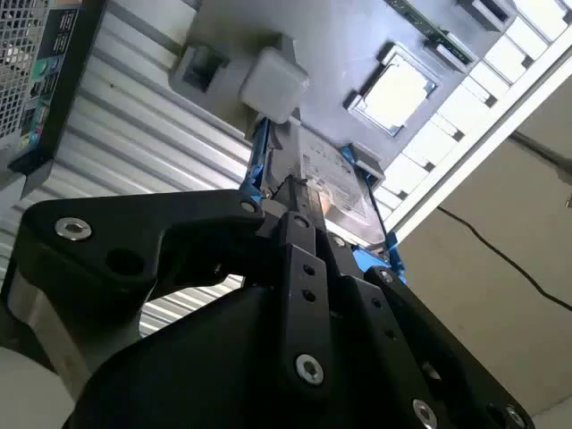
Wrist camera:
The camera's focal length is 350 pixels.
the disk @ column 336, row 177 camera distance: 11 in
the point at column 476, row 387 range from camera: 3 in
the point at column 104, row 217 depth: 3 in
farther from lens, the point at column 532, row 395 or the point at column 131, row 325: The point at column 532, row 395
